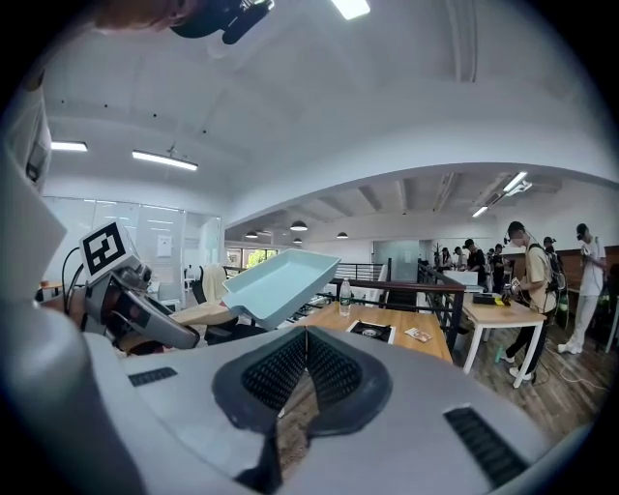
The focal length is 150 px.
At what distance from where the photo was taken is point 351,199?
16.855 ft

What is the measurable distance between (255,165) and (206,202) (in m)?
1.55

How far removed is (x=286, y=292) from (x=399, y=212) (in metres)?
6.87

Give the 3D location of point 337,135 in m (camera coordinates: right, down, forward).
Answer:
(0.403, -1.668, 1.740)

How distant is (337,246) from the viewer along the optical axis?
6.93 m

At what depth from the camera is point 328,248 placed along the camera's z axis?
7.07 meters

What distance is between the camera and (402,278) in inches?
218.66

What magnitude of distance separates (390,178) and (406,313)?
1393 mm

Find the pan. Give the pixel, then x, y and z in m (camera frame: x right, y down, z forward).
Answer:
(280, 282), at (-0.060, 0.065, 0.307)

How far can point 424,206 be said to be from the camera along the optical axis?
4.93 m

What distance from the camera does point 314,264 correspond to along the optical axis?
0.33 m

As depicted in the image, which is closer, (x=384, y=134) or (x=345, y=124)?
(x=384, y=134)

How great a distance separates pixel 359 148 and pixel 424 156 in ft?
2.52

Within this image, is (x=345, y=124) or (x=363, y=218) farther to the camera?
(x=363, y=218)

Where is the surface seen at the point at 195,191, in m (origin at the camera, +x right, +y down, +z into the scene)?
(-2.750, -1.478, 2.883)

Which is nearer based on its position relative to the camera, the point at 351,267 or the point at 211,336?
the point at 211,336

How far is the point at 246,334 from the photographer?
4.060 ft

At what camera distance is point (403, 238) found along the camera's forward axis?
5.50 meters
